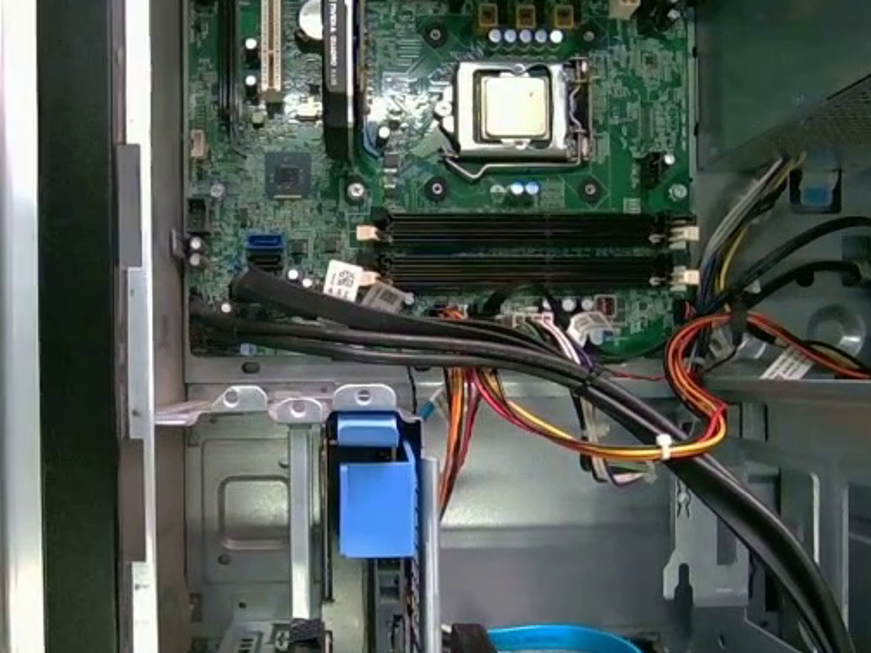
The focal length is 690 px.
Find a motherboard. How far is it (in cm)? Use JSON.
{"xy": [428, 130], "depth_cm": 32.8}
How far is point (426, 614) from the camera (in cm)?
19.9
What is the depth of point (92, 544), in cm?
17.0
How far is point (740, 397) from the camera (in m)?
0.29
